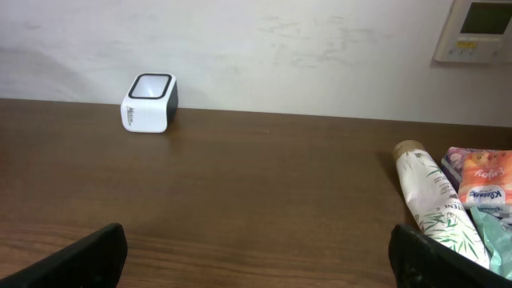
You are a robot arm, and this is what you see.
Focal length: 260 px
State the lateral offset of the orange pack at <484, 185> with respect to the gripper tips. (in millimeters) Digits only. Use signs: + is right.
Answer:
277
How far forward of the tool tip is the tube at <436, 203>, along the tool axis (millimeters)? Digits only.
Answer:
185
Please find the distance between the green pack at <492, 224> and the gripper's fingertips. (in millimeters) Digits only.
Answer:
332
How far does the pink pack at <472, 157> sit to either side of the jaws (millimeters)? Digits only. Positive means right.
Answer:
298
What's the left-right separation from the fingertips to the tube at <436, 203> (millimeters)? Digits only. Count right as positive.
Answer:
222
